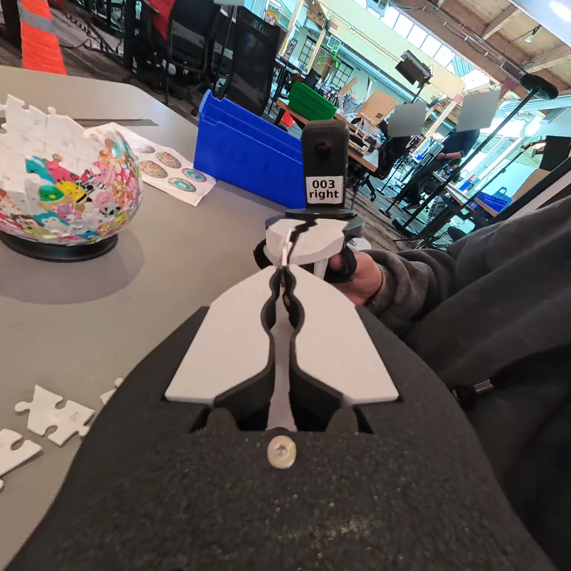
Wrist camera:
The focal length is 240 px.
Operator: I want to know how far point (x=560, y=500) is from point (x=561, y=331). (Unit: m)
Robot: 0.125 m
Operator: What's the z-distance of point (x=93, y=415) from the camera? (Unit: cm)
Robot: Estimated at 16.9 cm.
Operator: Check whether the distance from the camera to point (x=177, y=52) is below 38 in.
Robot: no
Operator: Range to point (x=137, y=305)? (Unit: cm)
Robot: 23.7 cm from the camera.
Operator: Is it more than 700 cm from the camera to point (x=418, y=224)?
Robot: no
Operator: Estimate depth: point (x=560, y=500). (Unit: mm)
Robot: Maybe 163 mm.
